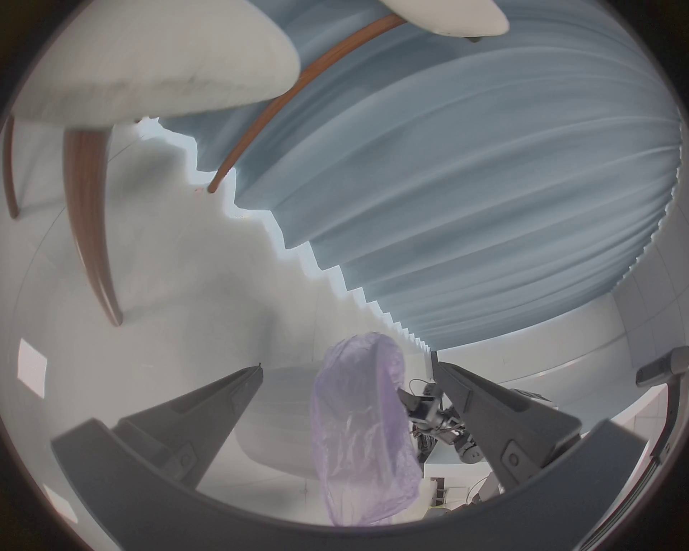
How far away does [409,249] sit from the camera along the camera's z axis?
0.72 m

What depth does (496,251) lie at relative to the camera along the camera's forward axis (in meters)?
0.68

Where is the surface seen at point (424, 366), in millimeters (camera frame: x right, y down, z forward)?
(901, 1028, 1858)

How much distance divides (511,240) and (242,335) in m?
1.06

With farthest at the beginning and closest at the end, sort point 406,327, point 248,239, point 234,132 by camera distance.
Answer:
point 406,327, point 248,239, point 234,132

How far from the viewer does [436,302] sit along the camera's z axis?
1.07m

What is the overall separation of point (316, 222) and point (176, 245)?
0.39 m

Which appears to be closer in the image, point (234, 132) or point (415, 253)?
point (234, 132)

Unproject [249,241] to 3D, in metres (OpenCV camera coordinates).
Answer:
(-0.297, -0.106, 0.539)

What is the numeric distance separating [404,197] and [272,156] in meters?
0.41

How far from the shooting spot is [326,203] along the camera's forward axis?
52.3cm

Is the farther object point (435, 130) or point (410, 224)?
point (410, 224)

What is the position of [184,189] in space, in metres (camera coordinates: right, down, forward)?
(-0.436, -0.233, 0.377)

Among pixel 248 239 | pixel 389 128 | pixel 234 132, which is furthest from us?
pixel 248 239

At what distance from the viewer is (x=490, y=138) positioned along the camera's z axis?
300 mm

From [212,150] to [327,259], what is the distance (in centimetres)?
52.4

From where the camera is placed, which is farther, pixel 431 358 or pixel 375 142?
pixel 431 358

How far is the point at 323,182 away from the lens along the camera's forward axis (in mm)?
508

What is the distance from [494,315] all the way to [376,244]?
1.35 meters

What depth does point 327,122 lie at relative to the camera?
0.32 meters

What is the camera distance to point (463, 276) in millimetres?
785

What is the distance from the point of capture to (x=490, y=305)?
42.55 inches

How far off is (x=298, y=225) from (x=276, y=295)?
23.5 centimetres
